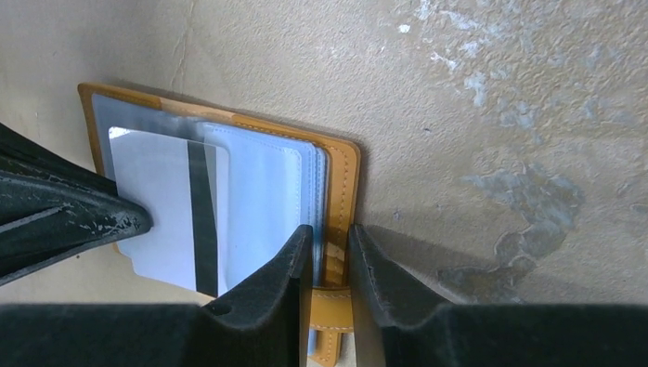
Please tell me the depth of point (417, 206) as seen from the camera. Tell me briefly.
13.5 cm, roughly.
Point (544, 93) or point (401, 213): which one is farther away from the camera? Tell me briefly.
That would be point (401, 213).
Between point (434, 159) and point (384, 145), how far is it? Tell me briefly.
That's roughly 1.7 cm.
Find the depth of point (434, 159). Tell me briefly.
That's 12.7 cm.
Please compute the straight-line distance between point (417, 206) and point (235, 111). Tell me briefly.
Roughly 8.3 cm.
